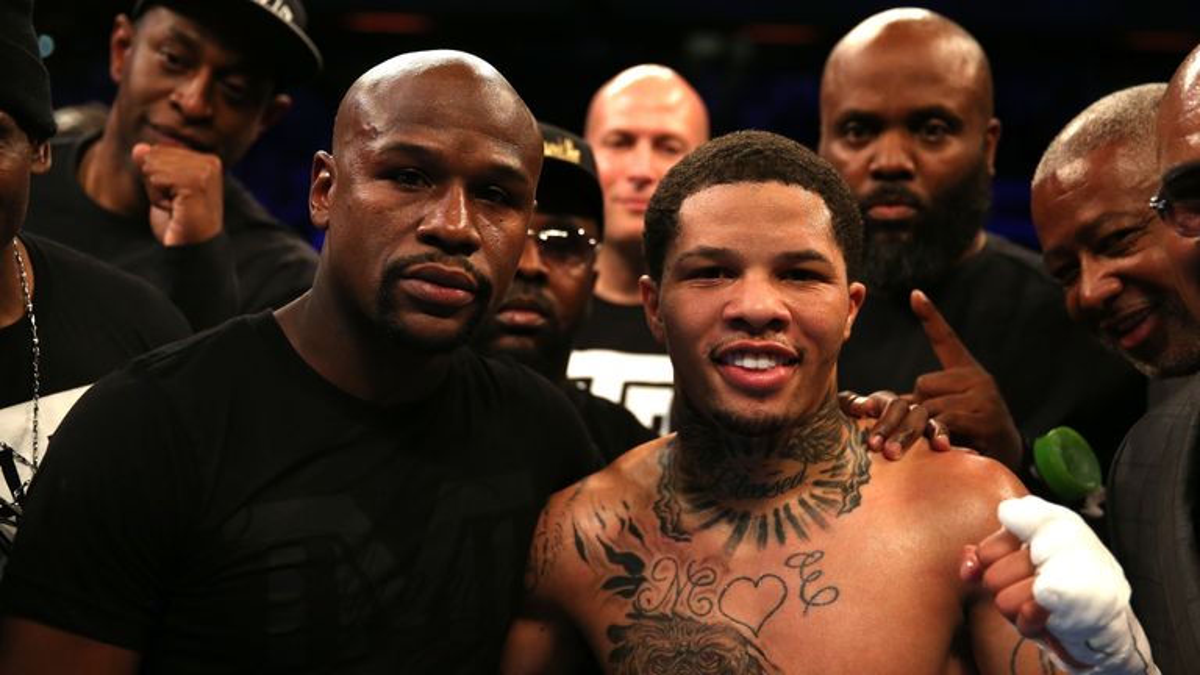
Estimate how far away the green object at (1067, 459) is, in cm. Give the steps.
Edge pixels: (1045, 433), (1088, 495)
True size ≈ 10.8 cm
Size in pixels = √((1088 - 1045)² + (495 - 433)²) = 75 px
Focal length ≈ 1540 px
Distance from the camera = focal length × true size / size in pixels = 1540 × 10.8 / 75 = 221.8 cm
